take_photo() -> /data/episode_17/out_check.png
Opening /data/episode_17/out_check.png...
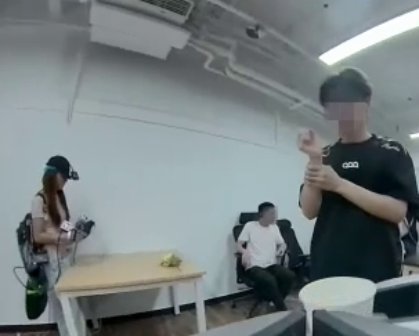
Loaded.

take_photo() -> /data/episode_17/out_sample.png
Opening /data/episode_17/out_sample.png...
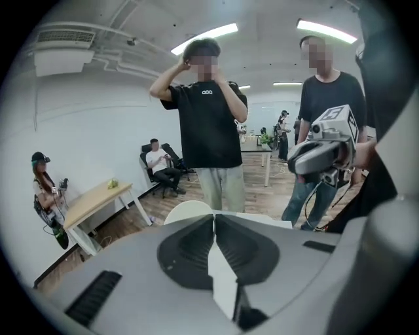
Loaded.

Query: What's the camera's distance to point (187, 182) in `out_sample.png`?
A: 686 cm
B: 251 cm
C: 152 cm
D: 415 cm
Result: B: 251 cm
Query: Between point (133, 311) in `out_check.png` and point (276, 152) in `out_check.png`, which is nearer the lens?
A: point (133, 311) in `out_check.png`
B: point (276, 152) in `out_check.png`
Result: A: point (133, 311) in `out_check.png`
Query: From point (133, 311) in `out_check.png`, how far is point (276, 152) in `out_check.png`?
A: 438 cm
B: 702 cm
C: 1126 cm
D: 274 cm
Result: D: 274 cm
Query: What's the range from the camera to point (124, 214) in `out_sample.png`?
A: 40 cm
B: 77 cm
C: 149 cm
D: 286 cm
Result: C: 149 cm
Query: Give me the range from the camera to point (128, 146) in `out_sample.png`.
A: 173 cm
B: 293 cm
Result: A: 173 cm
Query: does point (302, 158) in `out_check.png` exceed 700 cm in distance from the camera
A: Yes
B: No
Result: B: No
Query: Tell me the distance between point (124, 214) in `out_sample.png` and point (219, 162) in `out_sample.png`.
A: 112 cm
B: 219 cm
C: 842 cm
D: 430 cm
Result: B: 219 cm
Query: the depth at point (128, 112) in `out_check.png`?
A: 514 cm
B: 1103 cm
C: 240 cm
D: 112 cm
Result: C: 240 cm
